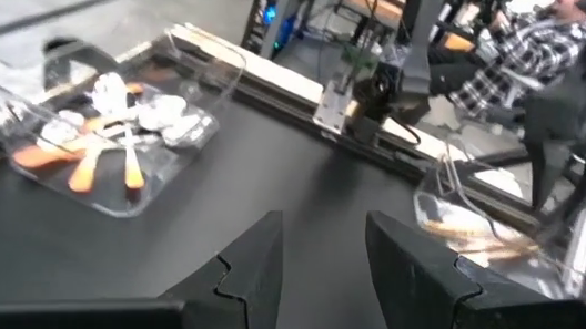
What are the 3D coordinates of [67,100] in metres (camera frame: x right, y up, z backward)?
(-0.270, 0.077, -0.426)

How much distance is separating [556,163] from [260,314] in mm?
398

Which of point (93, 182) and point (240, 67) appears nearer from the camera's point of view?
point (93, 182)

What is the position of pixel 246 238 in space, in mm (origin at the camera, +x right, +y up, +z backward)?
(-11, -18, -85)

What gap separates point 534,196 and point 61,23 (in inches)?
102.48

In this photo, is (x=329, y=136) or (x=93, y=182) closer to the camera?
(x=93, y=182)

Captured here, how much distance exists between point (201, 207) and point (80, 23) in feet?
7.857

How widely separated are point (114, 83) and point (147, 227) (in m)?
0.199

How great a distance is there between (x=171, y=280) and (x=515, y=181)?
66.4 centimetres

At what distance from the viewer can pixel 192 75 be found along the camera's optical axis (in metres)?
0.582

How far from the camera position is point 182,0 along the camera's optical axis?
311.3 centimetres

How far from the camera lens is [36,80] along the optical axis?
1.368ft

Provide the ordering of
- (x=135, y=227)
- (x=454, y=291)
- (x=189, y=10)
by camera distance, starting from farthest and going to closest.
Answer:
(x=189, y=10), (x=135, y=227), (x=454, y=291)

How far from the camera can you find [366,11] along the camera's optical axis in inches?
68.16

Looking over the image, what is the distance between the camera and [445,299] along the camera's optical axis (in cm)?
6.2

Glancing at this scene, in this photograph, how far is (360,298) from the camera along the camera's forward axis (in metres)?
0.381

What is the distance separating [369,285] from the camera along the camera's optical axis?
15.68 inches

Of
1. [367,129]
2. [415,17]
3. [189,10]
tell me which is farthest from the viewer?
[189,10]

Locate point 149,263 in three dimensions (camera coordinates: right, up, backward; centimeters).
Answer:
(-13.2, -9.1, -32.9)

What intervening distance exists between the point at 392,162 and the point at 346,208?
0.157 metres

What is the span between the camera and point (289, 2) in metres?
2.087

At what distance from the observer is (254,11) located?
99.41 inches

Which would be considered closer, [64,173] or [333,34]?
[64,173]
